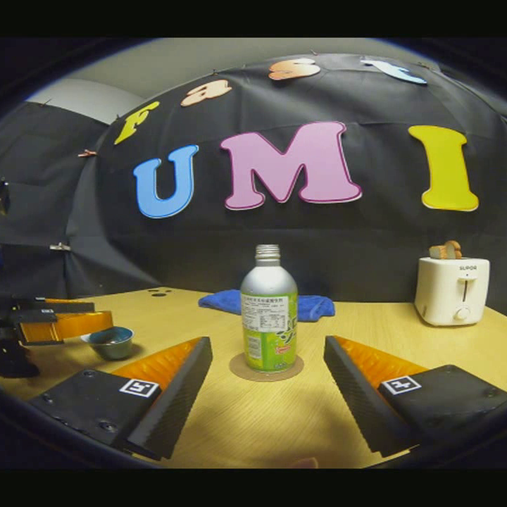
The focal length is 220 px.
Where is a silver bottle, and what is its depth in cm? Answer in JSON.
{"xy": [268, 289], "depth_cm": 21.3}
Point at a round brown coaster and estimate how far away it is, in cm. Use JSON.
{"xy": [240, 368], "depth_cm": 23.8}
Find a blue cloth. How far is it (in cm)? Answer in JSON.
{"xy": [315, 305], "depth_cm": 45.5}
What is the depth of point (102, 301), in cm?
53.7
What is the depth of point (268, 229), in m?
0.548
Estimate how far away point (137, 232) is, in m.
0.705
